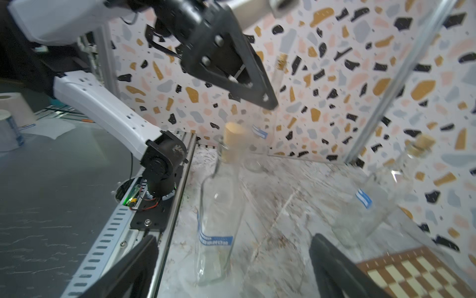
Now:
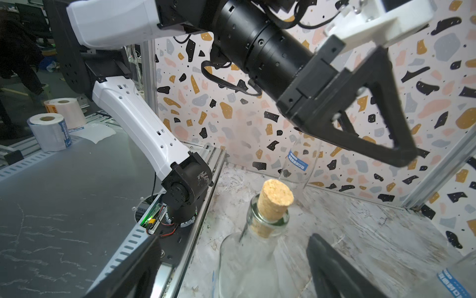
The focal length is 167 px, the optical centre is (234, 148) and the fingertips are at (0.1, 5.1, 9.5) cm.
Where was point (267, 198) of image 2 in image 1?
[229, 131]
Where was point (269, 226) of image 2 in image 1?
[233, 150]
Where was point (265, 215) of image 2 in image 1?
[229, 144]
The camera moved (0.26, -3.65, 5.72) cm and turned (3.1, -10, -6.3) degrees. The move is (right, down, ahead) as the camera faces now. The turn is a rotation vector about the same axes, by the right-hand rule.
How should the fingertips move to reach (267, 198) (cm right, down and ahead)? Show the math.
Same point in image 1: (229, 131)
Lens distortion: small, but non-square pixels can throw off triangulation
Estimated depth: about 10.9 cm
Right of the camera: about 2.2 cm
Down from the camera: about 3.1 cm
Offset = (right, down, depth) - fingertips = (2.2, 3.1, 10.9) - (0.1, 5.1, 9.5) = (2.1, -2.0, 1.4) cm
Would the fingertips close on that exact spot? no
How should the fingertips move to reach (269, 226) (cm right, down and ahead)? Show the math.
Same point in image 1: (233, 150)
Lens distortion: small
With the camera's turn undone = (233, 150) rotated by (-3.1, 10, 6.3) degrees = (262, 161)
Disparity in y = 161 - 226 = -65 px
Pixels from centre = 161 - 148 = 13 px
Depth = (focal length * move down - pixels from centre * move ahead) / disparity = (167 * (-3.65) - 13 * 5.72) / (-65) = (-609.55 - 74.36) / (-65) = -683.91 / (-65) = 10.5 cm
Right of the camera: about 2.2 cm
Down from the camera: about 4.6 cm
Offset = (right, down, depth) - fingertips = (2.2, 4.6, 10.5) - (0.1, 5.1, 9.5) = (2.1, -0.5, 1.0) cm
Would the fingertips close on that exact spot? maybe
